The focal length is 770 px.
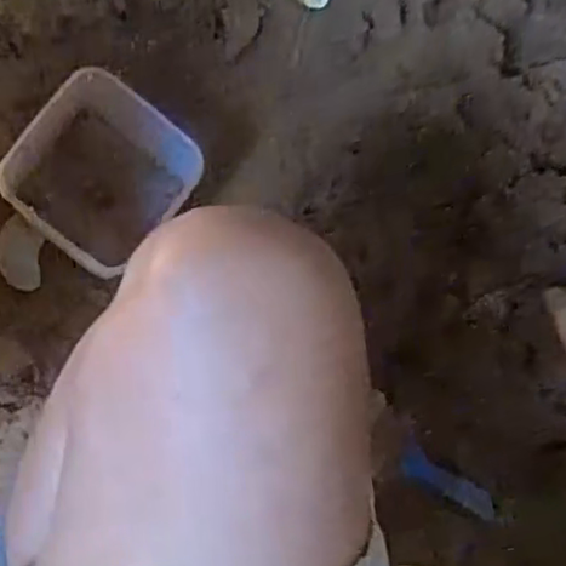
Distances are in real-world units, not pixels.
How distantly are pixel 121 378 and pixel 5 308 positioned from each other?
0.371 meters

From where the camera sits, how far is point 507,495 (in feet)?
2.498

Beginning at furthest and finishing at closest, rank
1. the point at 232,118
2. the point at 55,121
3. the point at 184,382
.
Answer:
the point at 232,118 > the point at 55,121 > the point at 184,382

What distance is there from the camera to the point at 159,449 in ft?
1.092

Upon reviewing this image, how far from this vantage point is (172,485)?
33.2 cm

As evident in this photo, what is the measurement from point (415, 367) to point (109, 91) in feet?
1.278

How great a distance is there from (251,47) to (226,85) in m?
0.045

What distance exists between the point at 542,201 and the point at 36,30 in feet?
1.521

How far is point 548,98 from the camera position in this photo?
0.735 meters

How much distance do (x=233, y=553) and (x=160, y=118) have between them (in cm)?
41.0

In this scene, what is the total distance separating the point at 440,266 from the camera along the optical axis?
75.4 cm

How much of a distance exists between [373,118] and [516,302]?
213 millimetres

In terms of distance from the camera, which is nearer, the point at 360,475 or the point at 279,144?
the point at 360,475

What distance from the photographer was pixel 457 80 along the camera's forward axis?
2.523 feet

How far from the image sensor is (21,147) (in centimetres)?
61.4

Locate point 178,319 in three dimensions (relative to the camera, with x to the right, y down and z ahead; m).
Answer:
(-0.045, 0.016, 0.332)

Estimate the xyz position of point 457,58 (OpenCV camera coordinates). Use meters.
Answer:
(0.154, -0.200, 0.777)

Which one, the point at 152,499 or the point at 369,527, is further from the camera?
the point at 369,527

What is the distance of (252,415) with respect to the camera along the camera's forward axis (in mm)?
335

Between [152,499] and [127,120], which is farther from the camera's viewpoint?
[127,120]

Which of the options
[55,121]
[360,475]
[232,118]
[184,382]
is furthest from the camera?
[232,118]

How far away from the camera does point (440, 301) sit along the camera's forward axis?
75.9 cm

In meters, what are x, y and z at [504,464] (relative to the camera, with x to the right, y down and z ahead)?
(0.208, 0.176, 0.759)
